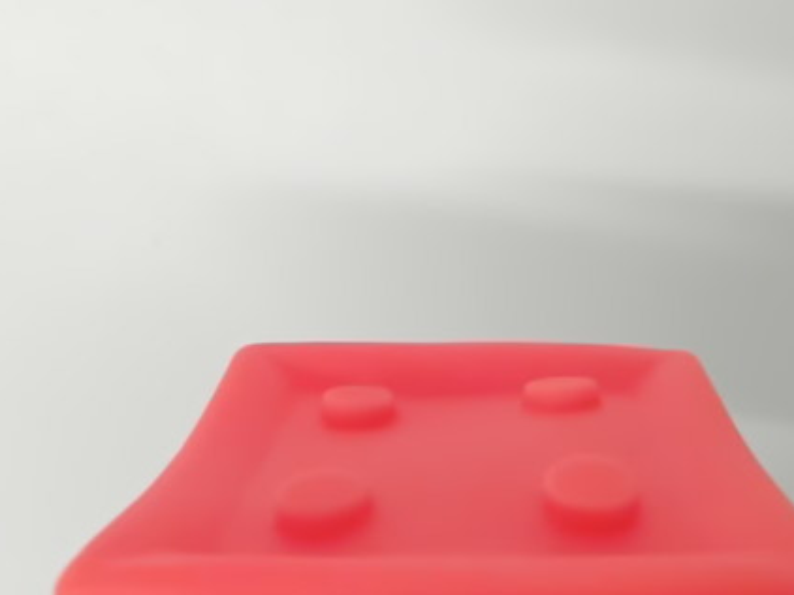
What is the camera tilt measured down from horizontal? 75 deg
